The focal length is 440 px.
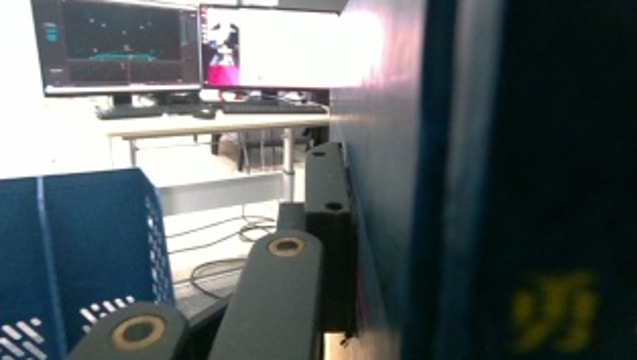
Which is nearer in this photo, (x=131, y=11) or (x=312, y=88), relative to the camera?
(x=131, y=11)

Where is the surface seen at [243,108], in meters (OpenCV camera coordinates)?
(-0.309, -0.293, 1.841)

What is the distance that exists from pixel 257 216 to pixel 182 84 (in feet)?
3.162

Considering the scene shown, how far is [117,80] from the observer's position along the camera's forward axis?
5.644ft

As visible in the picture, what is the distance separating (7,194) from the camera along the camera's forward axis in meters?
0.376

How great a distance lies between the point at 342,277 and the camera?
0.329 feet

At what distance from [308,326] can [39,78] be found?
1.805 meters

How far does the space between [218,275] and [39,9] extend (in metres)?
1.212

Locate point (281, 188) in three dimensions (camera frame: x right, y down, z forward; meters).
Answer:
(-0.185, 0.042, 2.269)

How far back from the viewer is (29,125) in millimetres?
1560

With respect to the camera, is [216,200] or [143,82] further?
[216,200]

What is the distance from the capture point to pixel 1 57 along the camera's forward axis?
1460 millimetres

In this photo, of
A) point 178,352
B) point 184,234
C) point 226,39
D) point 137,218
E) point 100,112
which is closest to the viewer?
point 178,352

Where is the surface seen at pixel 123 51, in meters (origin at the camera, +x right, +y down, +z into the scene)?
(-0.745, -0.490, 1.715)

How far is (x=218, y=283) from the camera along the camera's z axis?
1931mm

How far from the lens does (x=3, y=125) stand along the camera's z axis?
4.920 feet

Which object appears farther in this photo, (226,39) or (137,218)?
(226,39)

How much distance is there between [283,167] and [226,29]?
2.328 feet

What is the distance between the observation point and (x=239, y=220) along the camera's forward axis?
2.579 m

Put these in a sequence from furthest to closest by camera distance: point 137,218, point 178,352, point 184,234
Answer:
point 184,234
point 137,218
point 178,352

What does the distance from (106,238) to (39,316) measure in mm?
92

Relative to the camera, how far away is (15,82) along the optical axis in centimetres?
150.1

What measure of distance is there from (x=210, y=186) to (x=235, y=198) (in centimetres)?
13.8
